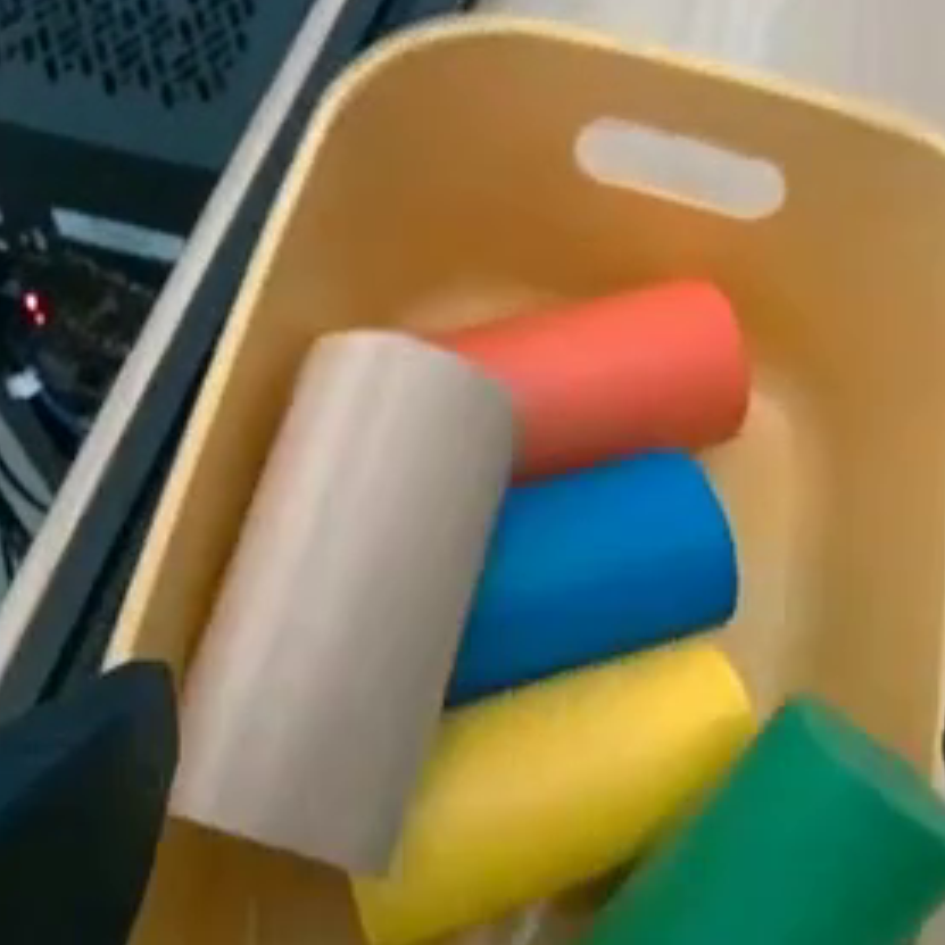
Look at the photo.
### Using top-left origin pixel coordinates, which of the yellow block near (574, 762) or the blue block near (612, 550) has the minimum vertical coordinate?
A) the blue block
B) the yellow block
A) the blue block

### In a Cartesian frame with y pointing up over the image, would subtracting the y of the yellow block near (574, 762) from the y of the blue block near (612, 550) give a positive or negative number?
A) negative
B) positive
B) positive

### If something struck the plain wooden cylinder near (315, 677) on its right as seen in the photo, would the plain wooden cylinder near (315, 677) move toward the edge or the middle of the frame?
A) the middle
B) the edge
B) the edge

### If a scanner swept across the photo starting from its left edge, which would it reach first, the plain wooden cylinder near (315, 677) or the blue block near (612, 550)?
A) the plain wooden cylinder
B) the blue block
A) the plain wooden cylinder

